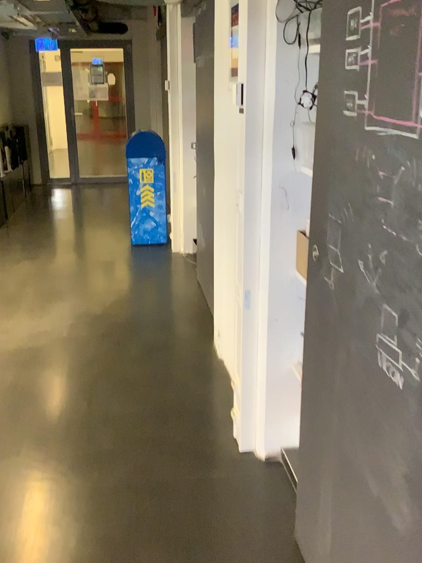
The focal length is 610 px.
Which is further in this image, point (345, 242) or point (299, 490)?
point (299, 490)

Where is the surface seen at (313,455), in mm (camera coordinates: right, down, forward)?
(314, 532, 1896)

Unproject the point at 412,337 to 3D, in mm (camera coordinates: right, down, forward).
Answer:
(388, 108, 1202)

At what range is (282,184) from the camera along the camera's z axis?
226cm

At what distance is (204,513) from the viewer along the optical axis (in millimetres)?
2283

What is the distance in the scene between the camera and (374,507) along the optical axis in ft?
4.69

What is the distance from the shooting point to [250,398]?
2596 mm

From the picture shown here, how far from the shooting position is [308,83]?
2.08 m

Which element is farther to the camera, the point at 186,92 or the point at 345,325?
the point at 186,92

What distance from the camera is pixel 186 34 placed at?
4332 millimetres

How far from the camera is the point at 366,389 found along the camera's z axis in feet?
4.73

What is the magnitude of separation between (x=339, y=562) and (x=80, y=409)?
5.35ft

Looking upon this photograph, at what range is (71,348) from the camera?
3637mm

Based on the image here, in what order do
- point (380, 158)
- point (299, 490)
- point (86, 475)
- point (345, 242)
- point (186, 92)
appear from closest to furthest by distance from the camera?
point (380, 158)
point (345, 242)
point (299, 490)
point (86, 475)
point (186, 92)

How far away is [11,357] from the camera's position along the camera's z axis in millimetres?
3519

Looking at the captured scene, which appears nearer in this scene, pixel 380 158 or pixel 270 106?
pixel 380 158

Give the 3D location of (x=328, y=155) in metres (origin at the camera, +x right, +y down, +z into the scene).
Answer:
(0.31, -0.33, 1.63)

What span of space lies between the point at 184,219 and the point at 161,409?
2.26 metres

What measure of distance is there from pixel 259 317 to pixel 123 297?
217 centimetres

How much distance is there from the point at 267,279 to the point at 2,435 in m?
1.41

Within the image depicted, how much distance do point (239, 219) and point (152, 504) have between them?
1.14 m

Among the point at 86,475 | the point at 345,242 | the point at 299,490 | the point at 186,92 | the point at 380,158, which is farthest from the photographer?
the point at 186,92

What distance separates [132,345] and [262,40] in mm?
2086
